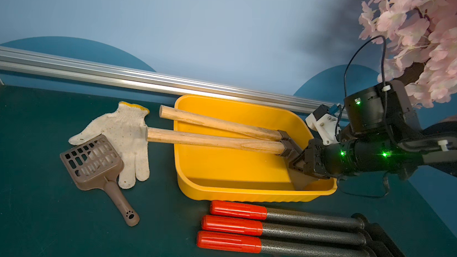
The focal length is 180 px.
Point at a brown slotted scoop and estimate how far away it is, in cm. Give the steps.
Location: (93, 162)
Opposite edges: (82, 144), (128, 225)
Apparent size = √((128 - 82)² + (225 - 144)²) = 93 px
Physical size ≈ 17.1 cm
Distance = focal length × physical size / apparent size = 180 × 17.1 / 93 = 33.1 cm
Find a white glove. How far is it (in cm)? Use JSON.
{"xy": [122, 125], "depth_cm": 41.1}
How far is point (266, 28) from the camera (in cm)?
41.7
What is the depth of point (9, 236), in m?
0.262
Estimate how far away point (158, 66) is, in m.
0.447
